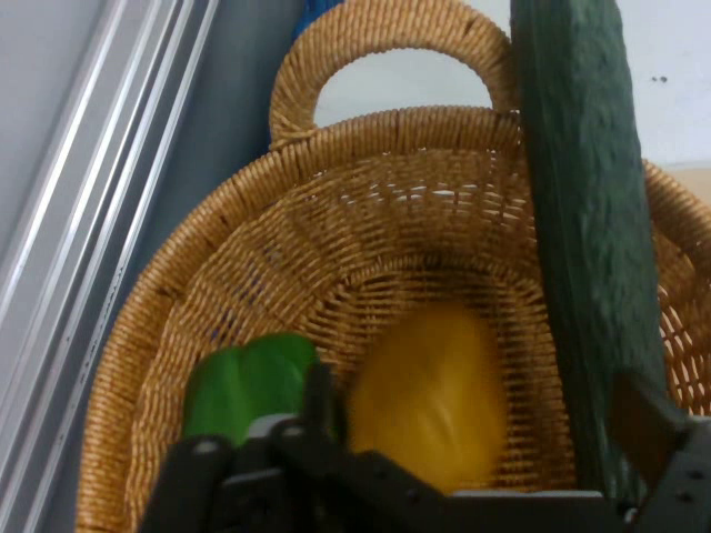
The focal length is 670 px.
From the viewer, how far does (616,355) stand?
8.63 inches

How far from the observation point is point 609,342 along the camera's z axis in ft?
0.722

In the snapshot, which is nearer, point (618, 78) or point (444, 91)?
point (618, 78)

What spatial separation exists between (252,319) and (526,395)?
129mm

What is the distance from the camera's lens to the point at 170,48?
0.500 meters

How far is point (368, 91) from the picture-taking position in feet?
1.243

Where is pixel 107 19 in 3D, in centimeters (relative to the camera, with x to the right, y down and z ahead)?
(-17.7, -17.6, 48.2)

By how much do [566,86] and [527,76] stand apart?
0.017 m

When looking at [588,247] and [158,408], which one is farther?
[158,408]

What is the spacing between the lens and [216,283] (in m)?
0.305

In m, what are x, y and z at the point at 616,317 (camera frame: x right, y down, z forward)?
(0.084, 0.017, 0.219)

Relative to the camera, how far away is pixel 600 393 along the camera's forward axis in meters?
0.222

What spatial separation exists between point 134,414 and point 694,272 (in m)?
0.227

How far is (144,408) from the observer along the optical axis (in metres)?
0.284

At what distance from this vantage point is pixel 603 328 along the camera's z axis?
220 mm

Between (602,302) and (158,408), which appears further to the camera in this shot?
(158,408)

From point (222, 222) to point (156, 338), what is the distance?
0.058 meters

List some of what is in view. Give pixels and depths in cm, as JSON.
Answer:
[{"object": "cucumber", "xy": [583, 189], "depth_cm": 22.1}]
